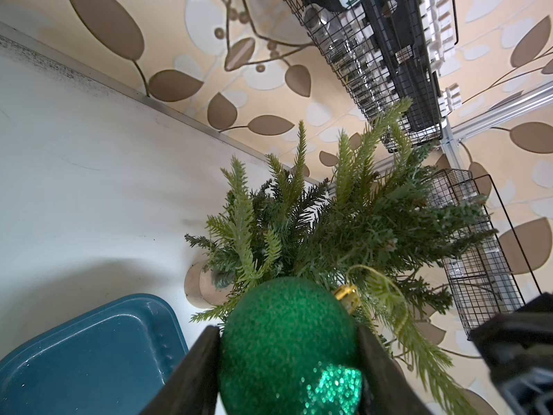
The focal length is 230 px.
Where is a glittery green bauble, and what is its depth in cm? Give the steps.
Location: (289, 339)
Endpoints: (221, 346), (357, 346)
Size in pixels = 357 - 221 = 136 px
True size ≈ 4.7 cm
Depth = focal length · true size / size in pixels = 230 · 4.7 / 136 = 7.9 cm
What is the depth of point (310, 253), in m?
0.203
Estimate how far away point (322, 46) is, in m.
0.230
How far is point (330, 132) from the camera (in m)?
0.633
